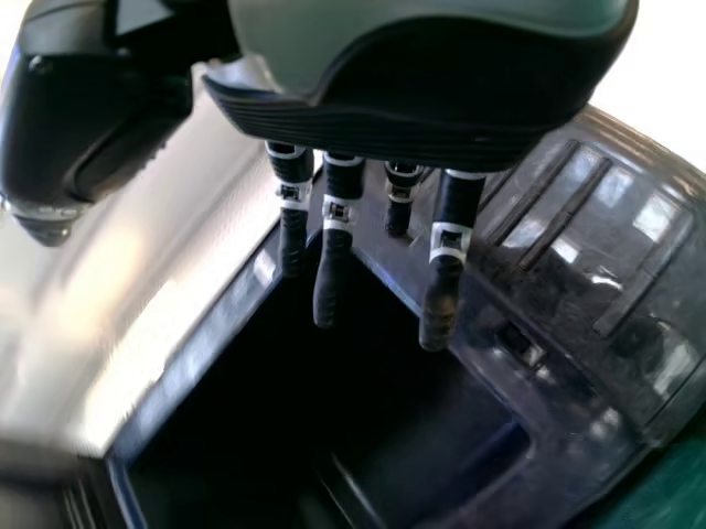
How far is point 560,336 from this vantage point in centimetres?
15.5

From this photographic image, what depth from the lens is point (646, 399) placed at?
13.2 centimetres

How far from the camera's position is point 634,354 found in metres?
0.138

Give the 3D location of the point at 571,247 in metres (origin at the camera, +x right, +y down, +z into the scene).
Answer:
(0.078, -0.005, 0.161)

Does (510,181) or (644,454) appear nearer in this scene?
(644,454)

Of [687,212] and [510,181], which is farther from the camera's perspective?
[510,181]

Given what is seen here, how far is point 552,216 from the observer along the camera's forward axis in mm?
169

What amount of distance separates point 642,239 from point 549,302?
0.152 feet

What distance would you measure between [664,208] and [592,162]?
3.8 centimetres

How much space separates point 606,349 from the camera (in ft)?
0.473

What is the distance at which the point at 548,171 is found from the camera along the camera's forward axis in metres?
0.175

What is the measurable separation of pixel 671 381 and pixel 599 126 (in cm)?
11.6

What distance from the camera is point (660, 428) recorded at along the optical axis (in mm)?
128

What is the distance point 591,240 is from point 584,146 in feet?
0.153

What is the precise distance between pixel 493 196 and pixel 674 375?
0.355 feet

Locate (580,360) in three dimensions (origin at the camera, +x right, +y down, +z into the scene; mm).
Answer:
(78, 40, 149)

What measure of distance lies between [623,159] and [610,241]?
0.040 metres

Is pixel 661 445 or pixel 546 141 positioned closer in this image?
pixel 661 445

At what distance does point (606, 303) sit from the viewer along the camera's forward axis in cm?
14.9

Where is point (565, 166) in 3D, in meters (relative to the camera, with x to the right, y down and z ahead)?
(0.082, -0.041, 0.172)

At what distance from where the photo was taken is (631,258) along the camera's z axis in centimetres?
14.8
